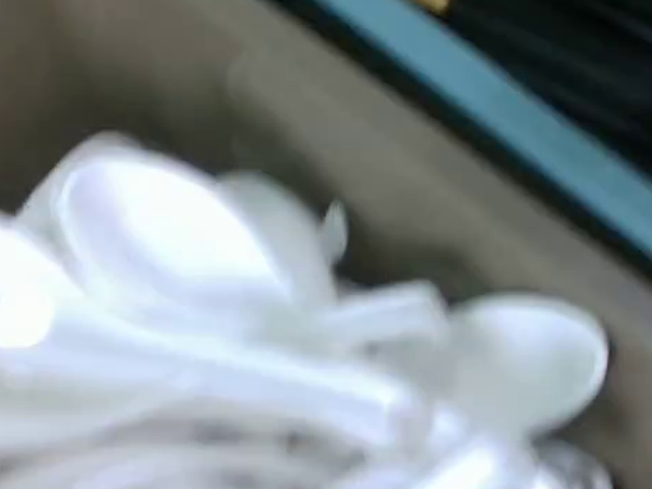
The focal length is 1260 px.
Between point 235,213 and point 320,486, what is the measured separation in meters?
0.076

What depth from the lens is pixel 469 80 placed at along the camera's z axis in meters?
0.357

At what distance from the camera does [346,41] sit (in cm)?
38.7

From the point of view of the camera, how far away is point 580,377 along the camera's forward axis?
31.3cm

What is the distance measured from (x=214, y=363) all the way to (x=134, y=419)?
25 mm

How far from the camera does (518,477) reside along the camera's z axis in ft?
0.966

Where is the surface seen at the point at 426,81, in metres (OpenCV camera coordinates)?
(0.029, -0.047, 0.362)

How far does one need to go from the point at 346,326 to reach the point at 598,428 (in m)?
0.081

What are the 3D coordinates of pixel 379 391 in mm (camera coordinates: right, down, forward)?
(13, 37, 313)

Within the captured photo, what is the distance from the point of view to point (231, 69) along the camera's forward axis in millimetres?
387

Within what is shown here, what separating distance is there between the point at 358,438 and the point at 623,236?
0.090 m

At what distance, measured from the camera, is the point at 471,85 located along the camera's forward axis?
14.03 inches

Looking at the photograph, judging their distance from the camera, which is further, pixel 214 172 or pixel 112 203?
pixel 214 172

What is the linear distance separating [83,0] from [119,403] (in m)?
0.150

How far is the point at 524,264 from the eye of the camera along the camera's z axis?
0.329 m

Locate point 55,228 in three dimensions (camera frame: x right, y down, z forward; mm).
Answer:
(-71, -4, 336)

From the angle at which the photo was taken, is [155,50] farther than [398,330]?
Yes

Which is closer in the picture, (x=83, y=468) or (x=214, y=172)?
(x=83, y=468)

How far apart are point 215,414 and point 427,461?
0.069 meters

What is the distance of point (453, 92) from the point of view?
356 mm

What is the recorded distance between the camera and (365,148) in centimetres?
35.9
